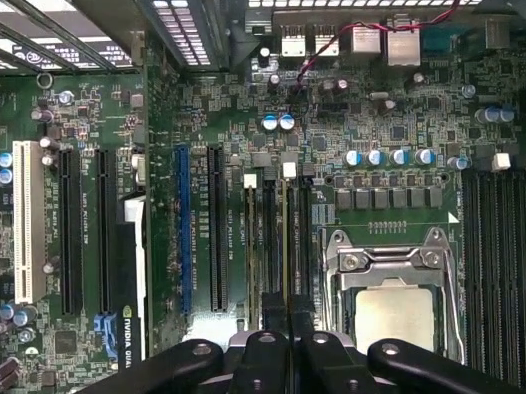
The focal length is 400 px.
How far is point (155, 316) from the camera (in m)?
0.155
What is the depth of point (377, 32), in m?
0.199
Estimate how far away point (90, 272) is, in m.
0.220
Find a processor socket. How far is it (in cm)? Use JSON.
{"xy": [393, 300], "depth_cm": 21.6}
